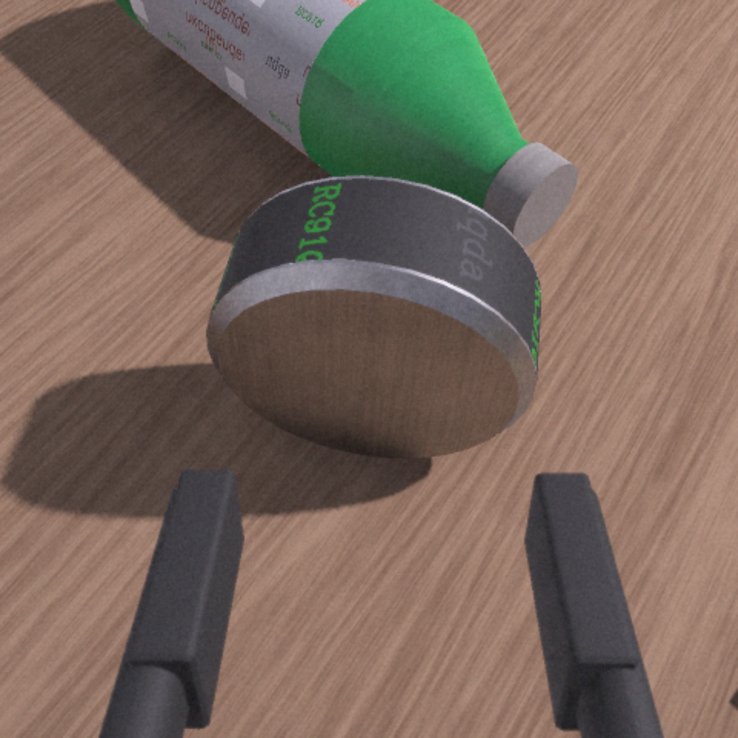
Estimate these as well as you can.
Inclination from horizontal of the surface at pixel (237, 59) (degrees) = 75
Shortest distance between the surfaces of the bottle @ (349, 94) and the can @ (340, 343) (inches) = 1.3
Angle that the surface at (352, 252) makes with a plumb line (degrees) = 88
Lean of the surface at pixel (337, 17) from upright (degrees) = 68
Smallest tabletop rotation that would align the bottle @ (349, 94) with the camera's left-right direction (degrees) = 48
